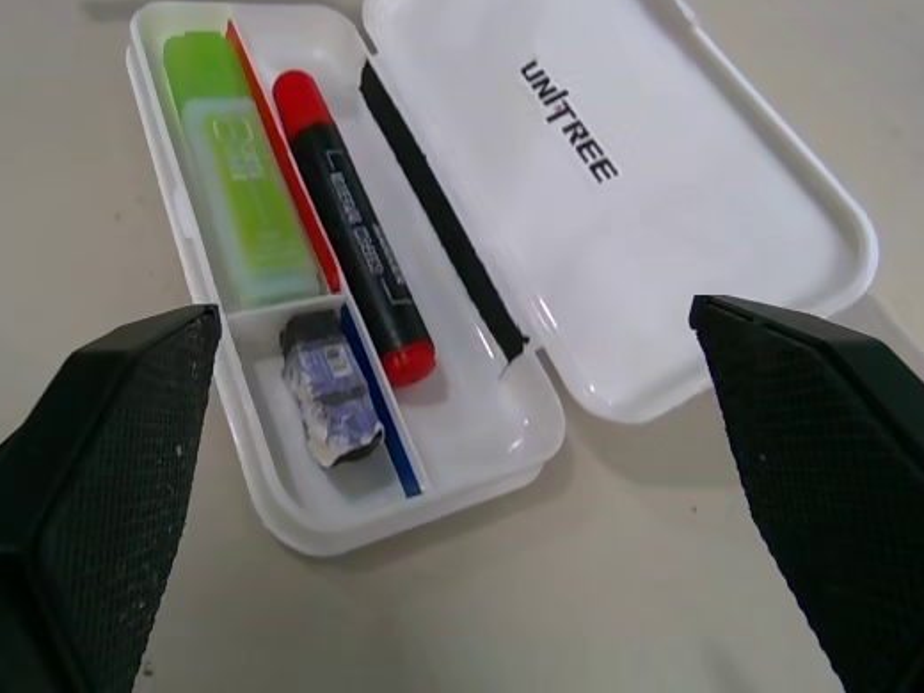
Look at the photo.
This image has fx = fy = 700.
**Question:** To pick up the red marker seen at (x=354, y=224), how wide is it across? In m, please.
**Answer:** 0.017 m

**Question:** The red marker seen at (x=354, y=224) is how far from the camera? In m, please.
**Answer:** 0.225 m

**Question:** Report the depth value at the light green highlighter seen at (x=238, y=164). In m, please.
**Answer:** 0.227 m

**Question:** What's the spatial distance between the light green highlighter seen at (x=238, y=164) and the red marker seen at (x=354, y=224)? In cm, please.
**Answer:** 4.3 cm

